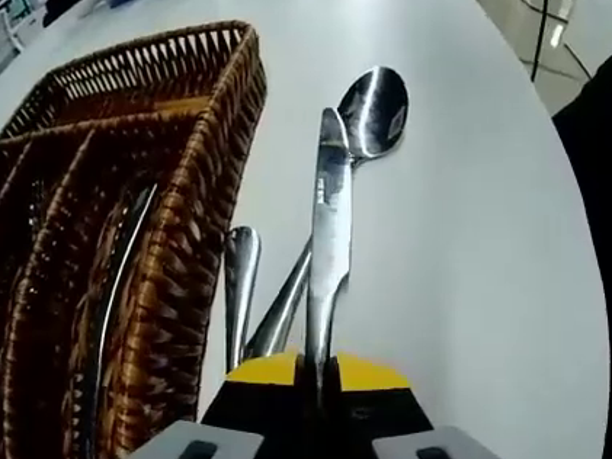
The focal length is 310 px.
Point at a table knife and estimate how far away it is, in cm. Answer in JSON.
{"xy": [327, 221], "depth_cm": 14.9}
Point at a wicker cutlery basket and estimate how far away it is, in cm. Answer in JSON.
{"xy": [186, 221], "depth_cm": 11.4}
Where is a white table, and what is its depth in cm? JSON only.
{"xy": [464, 208], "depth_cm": 15.8}
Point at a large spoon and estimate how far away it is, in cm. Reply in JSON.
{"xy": [368, 112], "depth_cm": 17.3}
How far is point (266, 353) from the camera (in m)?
0.125
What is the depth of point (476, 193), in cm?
16.2
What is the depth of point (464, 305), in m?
0.131
